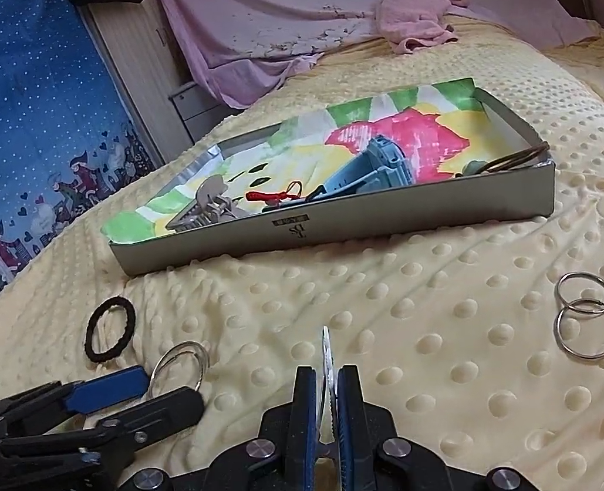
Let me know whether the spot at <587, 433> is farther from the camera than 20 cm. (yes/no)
no
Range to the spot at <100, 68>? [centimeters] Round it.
It's 108 cm away.
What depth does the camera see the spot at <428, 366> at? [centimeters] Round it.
It's about 13 cm away.
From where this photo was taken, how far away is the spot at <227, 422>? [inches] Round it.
I'd estimate 6 in.
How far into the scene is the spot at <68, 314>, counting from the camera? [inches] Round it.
The depth is 11 in.
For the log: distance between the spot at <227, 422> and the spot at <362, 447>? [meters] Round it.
About 0.09 m.
